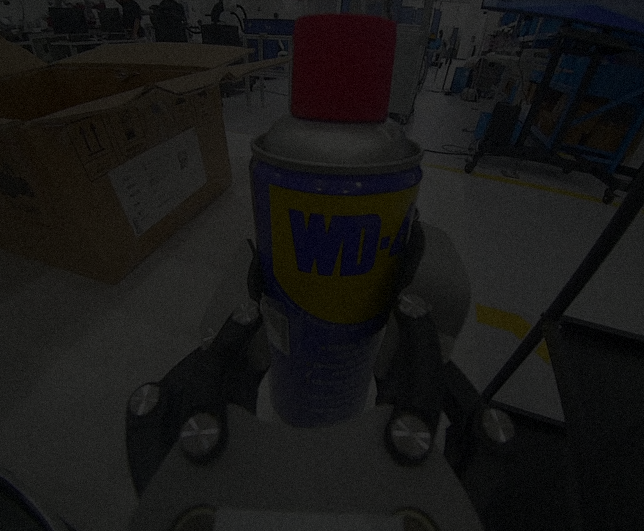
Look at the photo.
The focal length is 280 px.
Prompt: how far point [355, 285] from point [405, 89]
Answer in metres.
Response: about 3.538 metres

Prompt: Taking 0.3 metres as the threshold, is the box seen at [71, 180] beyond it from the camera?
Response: no

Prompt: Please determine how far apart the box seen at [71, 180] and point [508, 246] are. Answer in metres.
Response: about 1.713 metres

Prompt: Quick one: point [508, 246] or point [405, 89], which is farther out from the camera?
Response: point [405, 89]

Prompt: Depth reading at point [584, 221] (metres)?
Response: about 1.670 metres

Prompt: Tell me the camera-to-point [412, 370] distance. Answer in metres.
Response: about 0.073 metres

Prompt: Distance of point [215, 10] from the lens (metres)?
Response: about 3.246 metres

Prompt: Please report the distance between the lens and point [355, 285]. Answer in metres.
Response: about 0.097 metres

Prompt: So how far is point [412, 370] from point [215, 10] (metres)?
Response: about 4.855 metres

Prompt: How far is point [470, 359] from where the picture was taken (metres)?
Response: about 0.238 metres

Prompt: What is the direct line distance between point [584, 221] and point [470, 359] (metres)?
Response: about 2.134 metres

